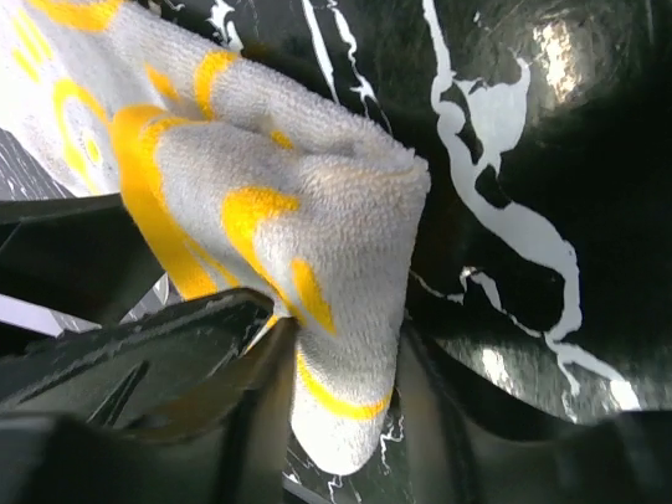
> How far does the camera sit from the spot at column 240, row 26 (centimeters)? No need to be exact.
Depth: 14 centimeters.
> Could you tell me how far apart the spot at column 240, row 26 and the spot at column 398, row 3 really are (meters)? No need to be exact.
0.06 meters or so.
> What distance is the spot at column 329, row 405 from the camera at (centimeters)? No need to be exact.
Somewhere near 15 centimeters.
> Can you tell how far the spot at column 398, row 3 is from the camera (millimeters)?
The camera is 102 millimeters from the spot at column 398, row 3.
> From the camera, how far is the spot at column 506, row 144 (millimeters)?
100 millimeters, roughly.
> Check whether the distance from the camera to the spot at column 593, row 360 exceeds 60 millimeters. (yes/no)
Yes.
